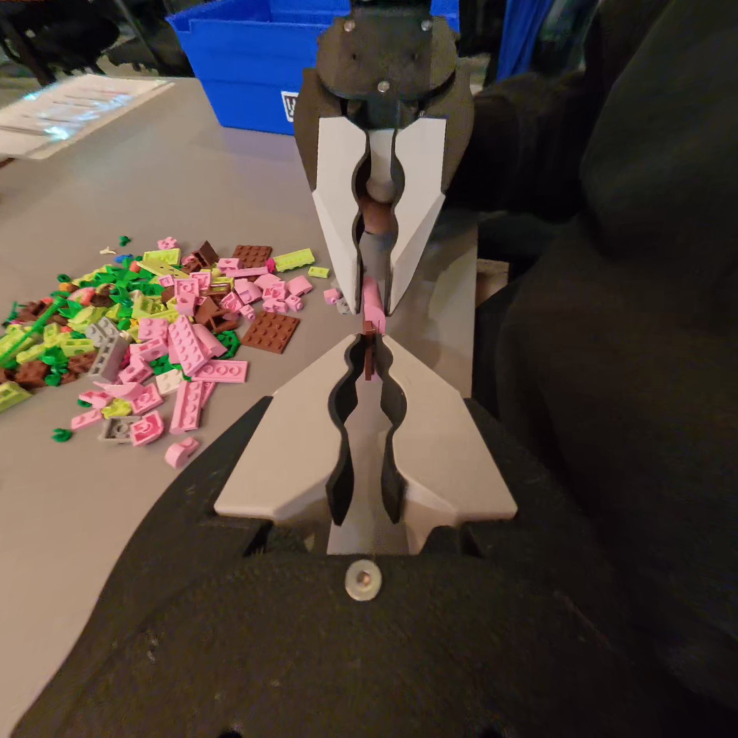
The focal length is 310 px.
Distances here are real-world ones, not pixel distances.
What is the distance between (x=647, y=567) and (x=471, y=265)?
0.219 meters

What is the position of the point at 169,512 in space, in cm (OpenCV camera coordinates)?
(-4.1, 3.0, 6.4)

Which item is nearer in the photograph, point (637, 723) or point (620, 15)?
point (637, 723)

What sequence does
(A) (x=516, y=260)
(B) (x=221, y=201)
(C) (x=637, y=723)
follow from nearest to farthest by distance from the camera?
(C) (x=637, y=723) → (B) (x=221, y=201) → (A) (x=516, y=260)

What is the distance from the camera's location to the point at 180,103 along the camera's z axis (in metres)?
0.484

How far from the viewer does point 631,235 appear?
15.5cm

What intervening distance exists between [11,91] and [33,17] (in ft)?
6.831

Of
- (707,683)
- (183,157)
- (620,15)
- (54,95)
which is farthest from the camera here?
(54,95)

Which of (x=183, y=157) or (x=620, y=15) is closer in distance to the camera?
(x=620, y=15)

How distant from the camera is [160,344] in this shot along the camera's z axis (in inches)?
8.12

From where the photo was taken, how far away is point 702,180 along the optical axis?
12.5 centimetres

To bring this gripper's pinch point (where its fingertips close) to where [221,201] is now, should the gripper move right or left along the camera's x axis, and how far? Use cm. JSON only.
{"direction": "left", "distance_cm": 15.7}

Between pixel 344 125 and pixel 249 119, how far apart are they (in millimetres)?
353

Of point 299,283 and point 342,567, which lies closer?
point 342,567

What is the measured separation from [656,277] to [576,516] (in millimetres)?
136

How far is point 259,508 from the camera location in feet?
0.213

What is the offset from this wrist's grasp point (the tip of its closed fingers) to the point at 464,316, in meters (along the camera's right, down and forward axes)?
(0.071, -0.025, 0.078)

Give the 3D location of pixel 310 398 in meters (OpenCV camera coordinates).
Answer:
(-0.018, 0.009, 0.095)

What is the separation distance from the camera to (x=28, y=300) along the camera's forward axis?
25.5 centimetres

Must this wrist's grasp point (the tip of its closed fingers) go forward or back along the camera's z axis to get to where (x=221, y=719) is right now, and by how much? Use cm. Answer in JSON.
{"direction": "back", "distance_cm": 11.5}

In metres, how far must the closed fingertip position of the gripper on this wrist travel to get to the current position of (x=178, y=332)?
0.144

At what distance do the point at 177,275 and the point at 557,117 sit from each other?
340mm

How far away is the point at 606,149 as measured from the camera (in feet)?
0.579

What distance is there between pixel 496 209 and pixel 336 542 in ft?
1.041

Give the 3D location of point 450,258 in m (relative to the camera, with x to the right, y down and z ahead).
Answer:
(0.070, -0.095, 0.267)

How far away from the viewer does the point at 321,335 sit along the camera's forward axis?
0.740ft

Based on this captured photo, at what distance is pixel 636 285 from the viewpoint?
0.147 meters
